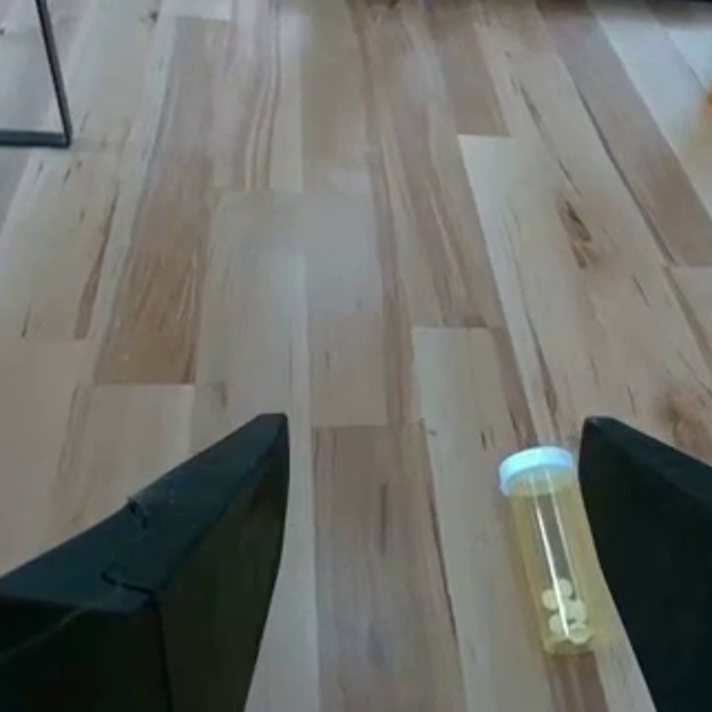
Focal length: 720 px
What's the offset between my fingertips and the white cap at (x=538, y=465), per axis of my own frame? (Unit: inches) Return JSON. Positive means right and down and forward. Answer: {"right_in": 1.7, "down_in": 2.8, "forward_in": 4.6}
